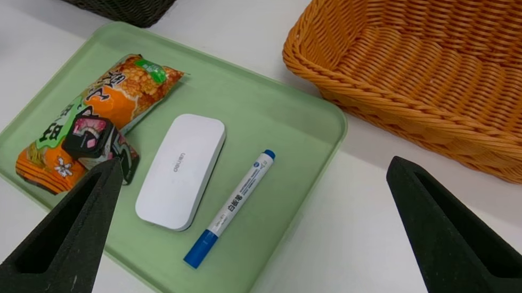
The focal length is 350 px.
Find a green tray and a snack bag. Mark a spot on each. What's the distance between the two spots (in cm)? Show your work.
Green tray: at (276, 118), depth ≈ 39.9 cm
Snack bag: at (115, 101), depth ≈ 37.9 cm
Offset in the image plane ≈ 18.0 cm
Depth offset = 39.9 - 37.9 = 2.0 cm
Distance = sqrt(offset in the image plane^2 + depth offset^2) = sqrt(18.0^2 + 2.0^2) = 18.1 cm
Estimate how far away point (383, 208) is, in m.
0.34
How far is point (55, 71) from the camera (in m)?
0.50
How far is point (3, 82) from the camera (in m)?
0.51
